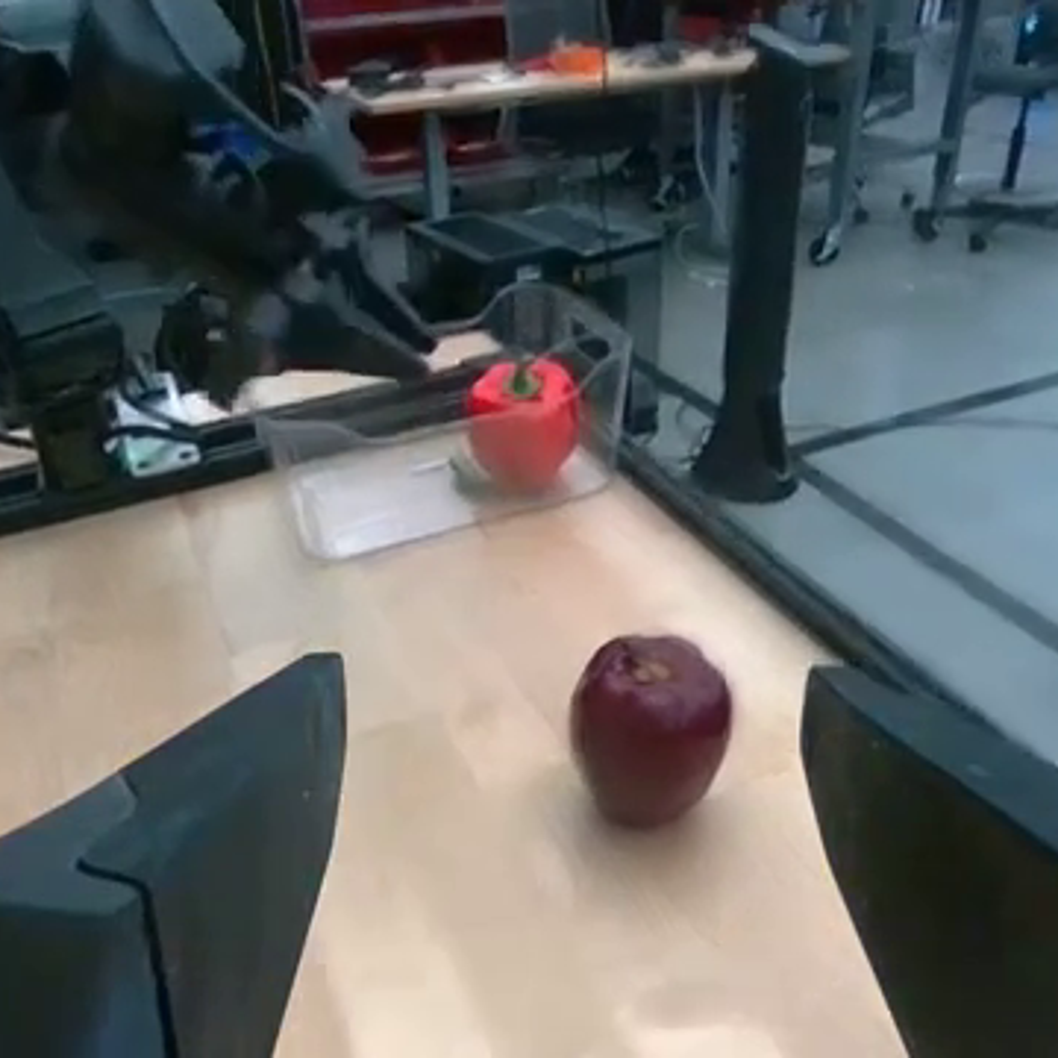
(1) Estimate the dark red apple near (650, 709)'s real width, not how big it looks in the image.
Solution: about 0.066 m
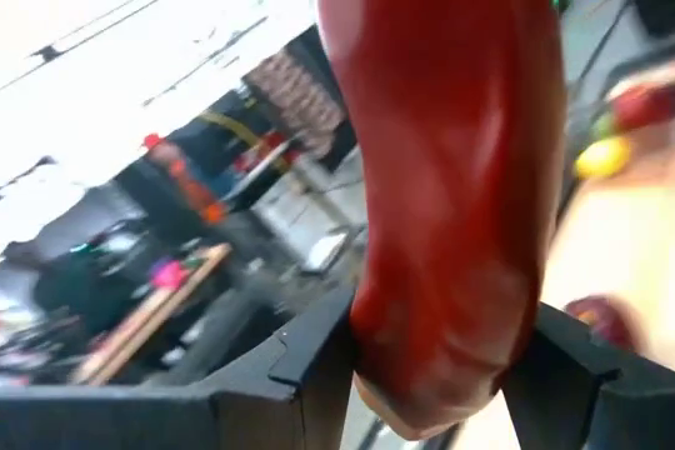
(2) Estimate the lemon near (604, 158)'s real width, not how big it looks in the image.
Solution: about 0.050 m
